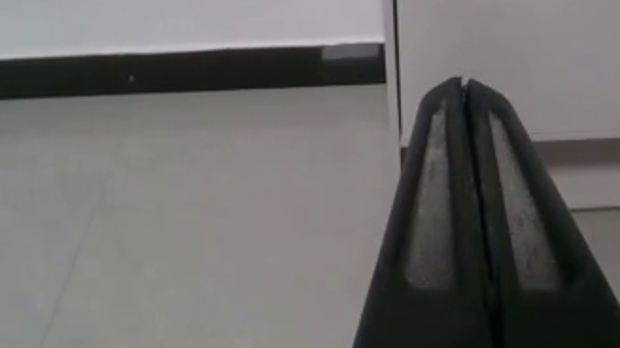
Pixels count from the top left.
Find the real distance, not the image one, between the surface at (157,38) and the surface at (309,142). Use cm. 29.1cm.
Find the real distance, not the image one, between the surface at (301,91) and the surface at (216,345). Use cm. 42.4cm.
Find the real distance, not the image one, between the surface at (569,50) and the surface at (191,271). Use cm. 53.9cm.
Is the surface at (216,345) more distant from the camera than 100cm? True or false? False.
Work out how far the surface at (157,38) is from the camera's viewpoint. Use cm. 99.2cm.
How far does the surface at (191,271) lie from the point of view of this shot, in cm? 83.0cm.
